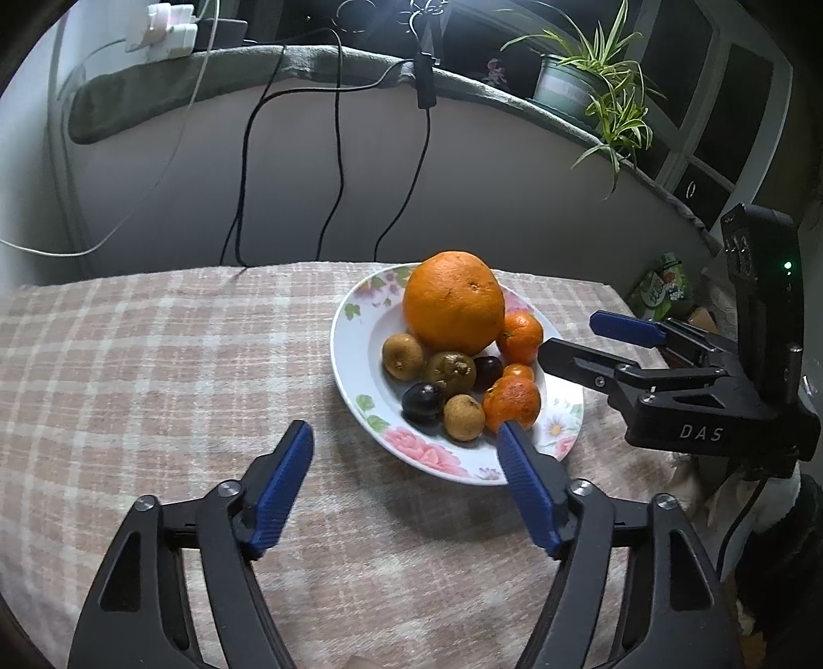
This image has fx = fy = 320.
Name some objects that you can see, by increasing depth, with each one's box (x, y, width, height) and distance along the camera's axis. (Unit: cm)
large orange fruit: [482, 375, 59, 58], 17.1 cm
dark purple fruit: [401, 382, 42, 42], 17.2 cm
brown round fruit: [443, 394, 42, 48], 17.2 cm
brown round fruit: [423, 351, 53, 48], 18.5 cm
large orange fruit: [403, 251, 102, 105], 18.7 cm
brown round fruit: [382, 333, 43, 48], 18.9 cm
dark purple fruit: [474, 356, 30, 36], 20.2 cm
white floral plate: [330, 264, 253, 221], 21.2 cm

